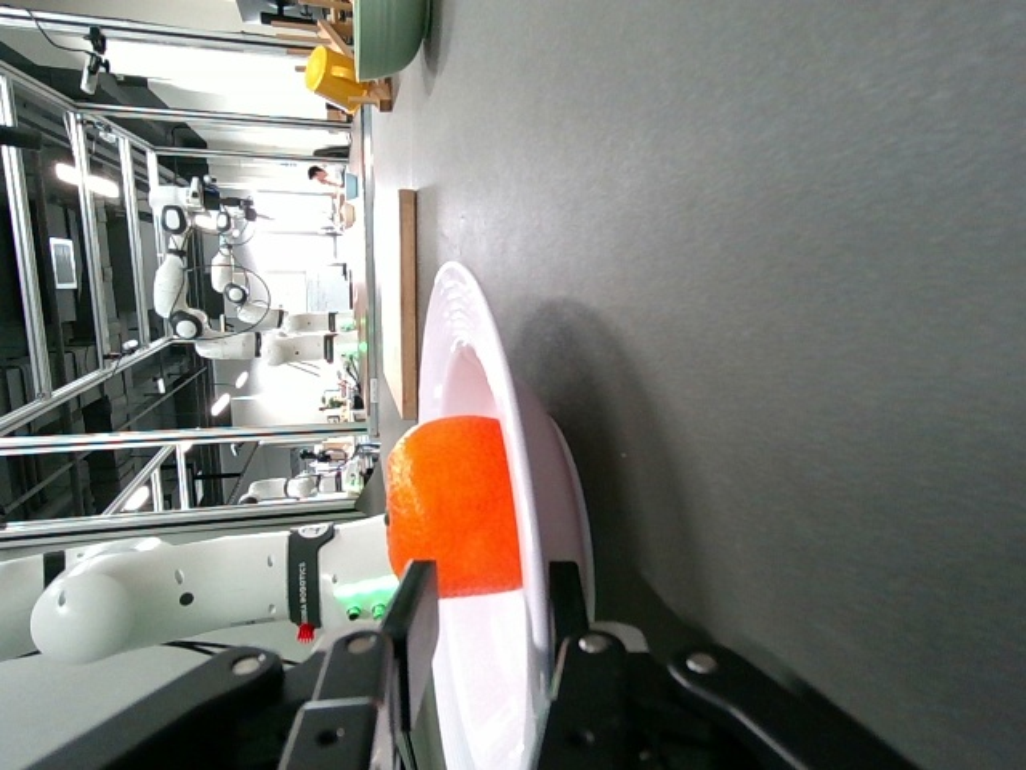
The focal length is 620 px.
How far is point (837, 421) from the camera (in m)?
0.10
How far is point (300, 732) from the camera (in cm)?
9.0
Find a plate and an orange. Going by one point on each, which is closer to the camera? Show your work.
Plate: at (492, 653), depth ≈ 25.8 cm
Orange: at (451, 493), depth ≈ 19.9 cm
Compare the depths: 19.9 < 25.8
Closer to the camera: orange
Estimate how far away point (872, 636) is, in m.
0.09
